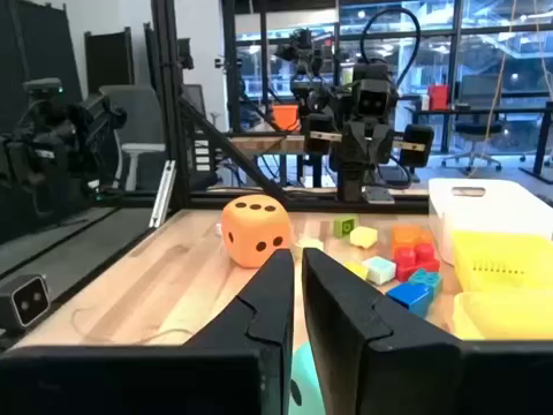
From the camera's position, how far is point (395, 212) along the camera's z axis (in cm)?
73.3

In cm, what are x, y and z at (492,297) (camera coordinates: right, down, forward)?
(19.2, 8.0, 33.5)

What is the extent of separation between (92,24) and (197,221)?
277.5 centimetres

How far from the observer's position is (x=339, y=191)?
740 mm

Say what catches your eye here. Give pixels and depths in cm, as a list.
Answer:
- orange die [254,228]: 51.2 cm

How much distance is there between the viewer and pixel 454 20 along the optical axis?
11.064 ft

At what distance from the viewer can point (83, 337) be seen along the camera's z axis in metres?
0.391

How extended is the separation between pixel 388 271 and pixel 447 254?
0.112m

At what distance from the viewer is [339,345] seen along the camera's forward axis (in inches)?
2.85

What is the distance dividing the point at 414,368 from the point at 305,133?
1.802 ft

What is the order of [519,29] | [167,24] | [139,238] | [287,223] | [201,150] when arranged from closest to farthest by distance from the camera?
1. [287,223]
2. [139,238]
3. [167,24]
4. [201,150]
5. [519,29]

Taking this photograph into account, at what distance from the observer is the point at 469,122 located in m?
3.573

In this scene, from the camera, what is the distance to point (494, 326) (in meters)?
0.340

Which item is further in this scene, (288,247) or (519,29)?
(519,29)

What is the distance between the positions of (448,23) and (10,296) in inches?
154.66

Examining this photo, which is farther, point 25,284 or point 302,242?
point 302,242

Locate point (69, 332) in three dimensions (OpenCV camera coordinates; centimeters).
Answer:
(-22.3, 13.5, 39.8)

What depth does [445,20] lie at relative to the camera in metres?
3.382
